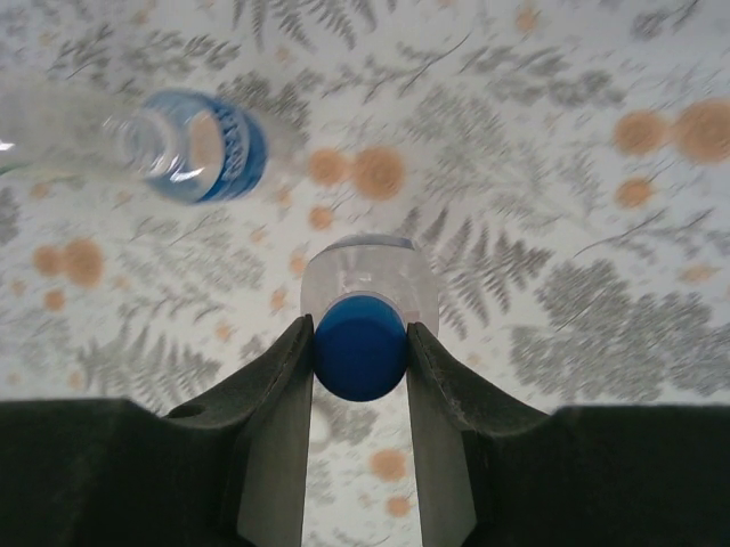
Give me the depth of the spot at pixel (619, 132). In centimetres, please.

approx. 29.3 centimetres

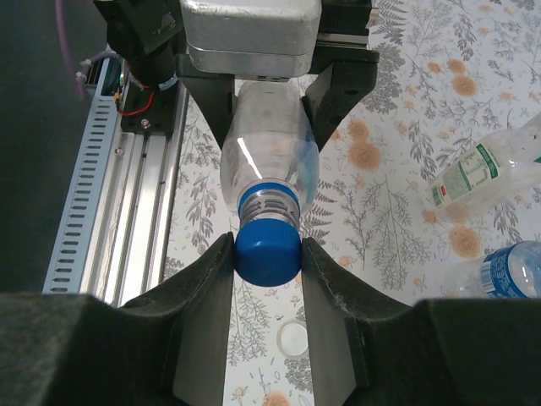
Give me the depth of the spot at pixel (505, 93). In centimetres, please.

approx. 52.7 centimetres

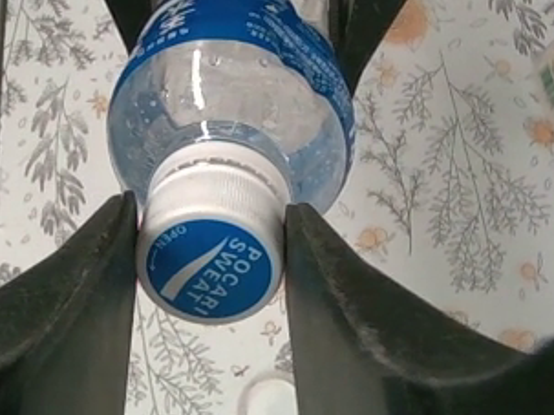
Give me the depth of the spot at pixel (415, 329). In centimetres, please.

approx. 8.6 centimetres

